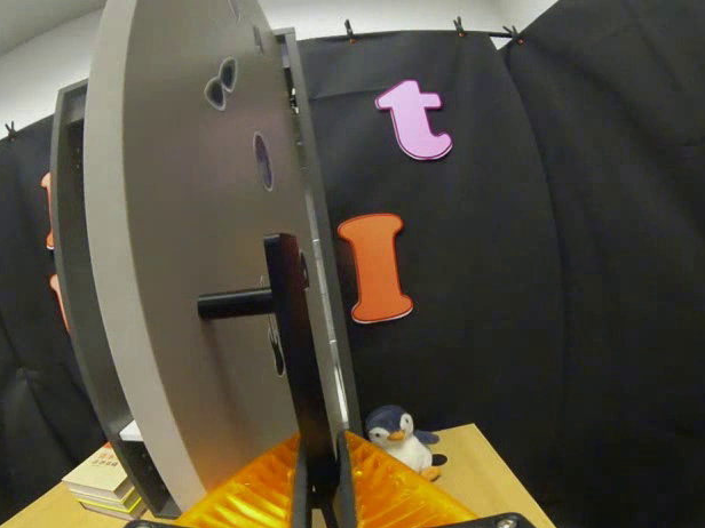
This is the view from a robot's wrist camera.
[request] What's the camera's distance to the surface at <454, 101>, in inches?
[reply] It's about 34.3 in away.
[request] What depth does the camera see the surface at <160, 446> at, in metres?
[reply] Roughly 0.090 m from the viewpoint.
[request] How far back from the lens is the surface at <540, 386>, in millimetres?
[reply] The depth is 876 mm.
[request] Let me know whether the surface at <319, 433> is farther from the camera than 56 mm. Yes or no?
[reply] Yes
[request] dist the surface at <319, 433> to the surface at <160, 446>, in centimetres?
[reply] About 5.1 cm apart.
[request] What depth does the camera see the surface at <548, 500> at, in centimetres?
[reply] Approximately 86.0 cm.
